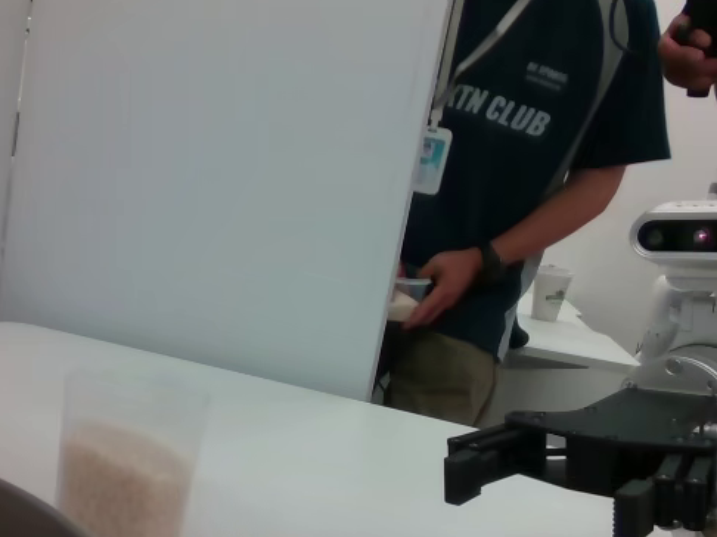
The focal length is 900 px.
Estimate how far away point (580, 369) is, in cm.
165.2
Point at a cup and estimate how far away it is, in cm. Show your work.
Location: (132, 430)
Endpoints: (60, 460), (192, 475)
Size in pixels = sqrt((192 - 60)^2 + (475 - 460)^2) = 133 px
Physical size: about 6.0 cm
Distance = focal length * physical size / size in pixels = 900 * 6.0 / 133 = 40.6 cm
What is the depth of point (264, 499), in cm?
52.8
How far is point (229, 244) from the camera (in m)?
0.84
